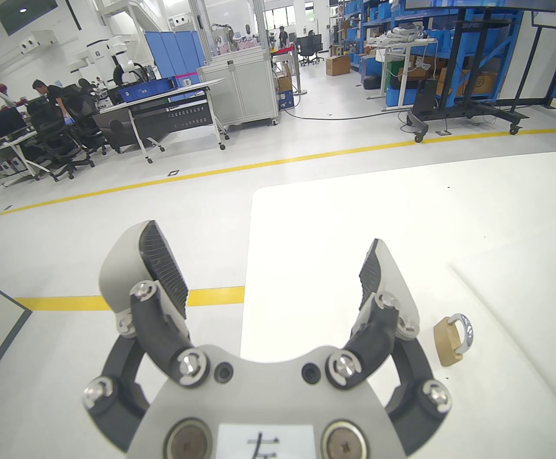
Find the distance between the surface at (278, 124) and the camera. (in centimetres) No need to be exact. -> 291 cm
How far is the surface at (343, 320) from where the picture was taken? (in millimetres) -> 272 mm
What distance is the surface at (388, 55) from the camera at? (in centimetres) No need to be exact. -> 268 cm
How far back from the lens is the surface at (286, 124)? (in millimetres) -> 2846 mm
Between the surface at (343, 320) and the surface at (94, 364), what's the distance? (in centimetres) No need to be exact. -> 137 cm
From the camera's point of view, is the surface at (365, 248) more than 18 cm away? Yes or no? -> yes
